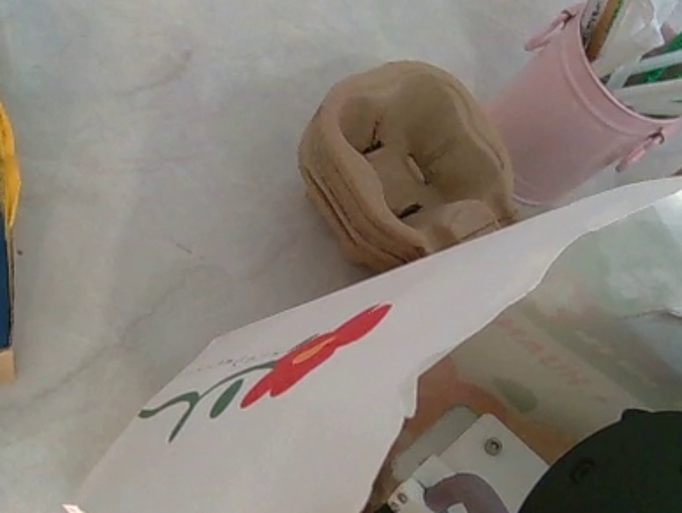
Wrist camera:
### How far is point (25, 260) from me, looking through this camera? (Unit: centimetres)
about 35.9cm

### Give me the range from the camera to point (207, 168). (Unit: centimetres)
about 42.6cm

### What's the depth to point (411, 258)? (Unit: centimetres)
about 37.2cm

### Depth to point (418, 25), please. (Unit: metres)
about 0.548m

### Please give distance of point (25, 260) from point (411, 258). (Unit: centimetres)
about 20.6cm

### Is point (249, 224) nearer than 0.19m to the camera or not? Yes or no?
no

